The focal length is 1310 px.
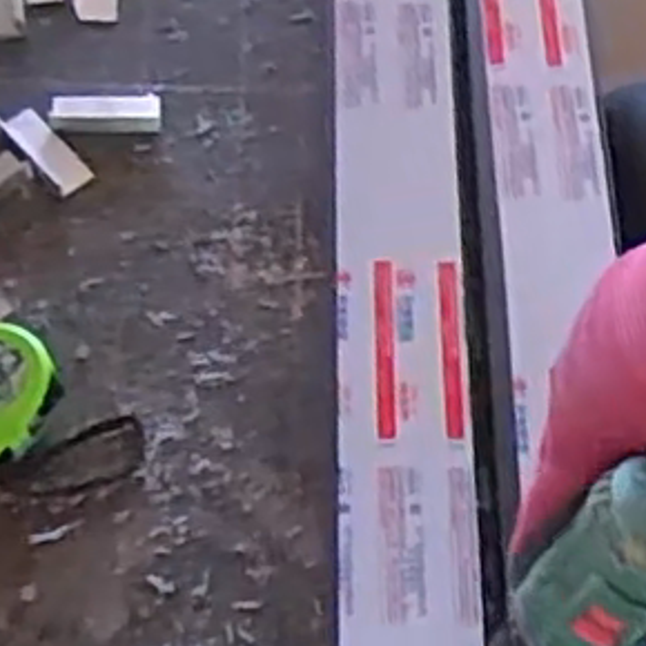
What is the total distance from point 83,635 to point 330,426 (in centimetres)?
17.0

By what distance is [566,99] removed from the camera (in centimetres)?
77.9

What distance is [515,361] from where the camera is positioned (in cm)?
69.5

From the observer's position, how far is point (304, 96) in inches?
32.30

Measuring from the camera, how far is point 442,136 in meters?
0.77

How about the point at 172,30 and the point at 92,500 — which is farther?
the point at 172,30

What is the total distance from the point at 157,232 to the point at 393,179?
0.468ft

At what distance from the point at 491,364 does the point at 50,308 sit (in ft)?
0.82

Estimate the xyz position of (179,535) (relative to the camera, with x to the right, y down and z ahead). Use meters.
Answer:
(-0.075, 0.112, 0.686)

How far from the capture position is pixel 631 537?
1.371 feet

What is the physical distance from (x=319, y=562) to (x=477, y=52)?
1.068 ft

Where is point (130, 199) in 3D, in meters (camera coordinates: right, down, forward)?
(-0.115, -0.074, 0.785)

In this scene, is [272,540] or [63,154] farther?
[63,154]

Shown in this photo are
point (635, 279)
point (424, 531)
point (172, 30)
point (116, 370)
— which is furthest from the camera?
point (172, 30)

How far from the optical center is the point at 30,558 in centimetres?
68.0

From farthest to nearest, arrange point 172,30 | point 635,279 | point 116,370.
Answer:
point 172,30, point 116,370, point 635,279

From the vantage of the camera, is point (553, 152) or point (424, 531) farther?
point (553, 152)

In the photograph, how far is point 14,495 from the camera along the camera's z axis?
0.69 m

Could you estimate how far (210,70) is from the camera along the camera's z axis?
2.712 feet

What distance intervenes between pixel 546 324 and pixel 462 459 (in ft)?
0.30

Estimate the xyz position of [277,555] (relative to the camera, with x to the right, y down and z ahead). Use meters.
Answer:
(-0.024, 0.122, 0.683)

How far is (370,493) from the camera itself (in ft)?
2.19

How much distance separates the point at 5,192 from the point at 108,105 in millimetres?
86
